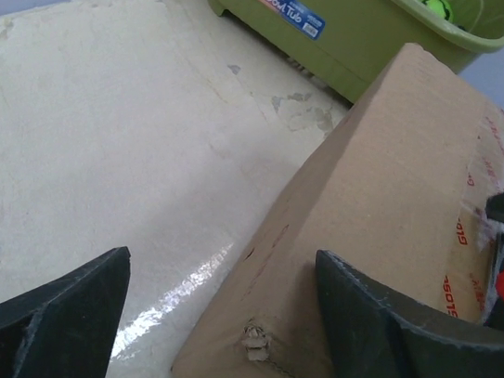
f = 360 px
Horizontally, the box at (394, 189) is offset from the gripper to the right.
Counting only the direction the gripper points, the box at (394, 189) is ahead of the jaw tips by 1.9 in.
